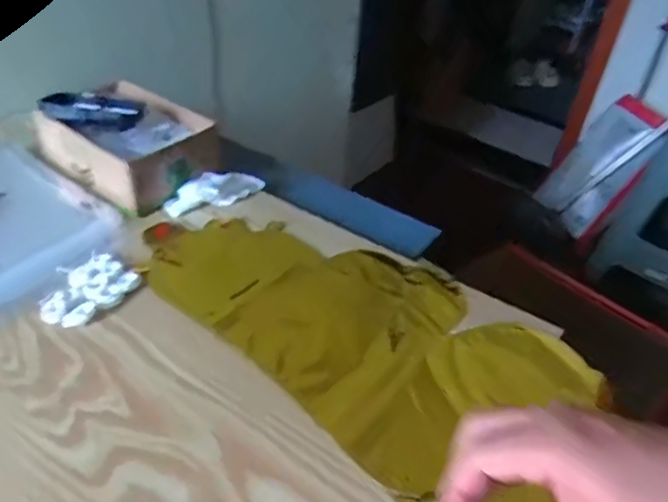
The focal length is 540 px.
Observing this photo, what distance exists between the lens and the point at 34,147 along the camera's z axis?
2.319 ft

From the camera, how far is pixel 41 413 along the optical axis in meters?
0.409

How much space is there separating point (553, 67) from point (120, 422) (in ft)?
7.554

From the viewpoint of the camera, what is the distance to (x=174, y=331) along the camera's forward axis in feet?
1.574

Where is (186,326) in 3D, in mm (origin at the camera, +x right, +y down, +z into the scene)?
(-132, 68, 484)

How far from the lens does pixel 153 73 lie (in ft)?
3.615

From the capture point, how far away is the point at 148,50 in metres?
1.067

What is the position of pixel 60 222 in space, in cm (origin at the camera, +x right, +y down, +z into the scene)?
(-29.2, -3.1, 58.0)

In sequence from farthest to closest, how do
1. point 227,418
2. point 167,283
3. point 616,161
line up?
point 616,161 → point 167,283 → point 227,418

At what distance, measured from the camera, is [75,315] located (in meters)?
0.474

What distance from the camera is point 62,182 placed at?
63.5 cm

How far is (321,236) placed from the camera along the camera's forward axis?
0.596 meters

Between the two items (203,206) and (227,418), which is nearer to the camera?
(227,418)

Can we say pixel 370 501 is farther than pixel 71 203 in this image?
No

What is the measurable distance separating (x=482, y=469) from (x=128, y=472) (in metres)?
0.243

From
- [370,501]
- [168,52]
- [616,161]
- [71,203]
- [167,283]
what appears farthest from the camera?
[616,161]

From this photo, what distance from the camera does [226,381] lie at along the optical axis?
1.427ft

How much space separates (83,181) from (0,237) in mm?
120

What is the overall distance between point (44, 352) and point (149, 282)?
111 mm

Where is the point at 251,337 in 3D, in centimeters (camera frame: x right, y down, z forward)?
(-7.4, 7.8, 48.8)

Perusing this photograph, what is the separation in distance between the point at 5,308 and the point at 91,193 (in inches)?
7.31

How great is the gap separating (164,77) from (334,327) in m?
0.814

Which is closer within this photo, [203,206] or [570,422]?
[570,422]
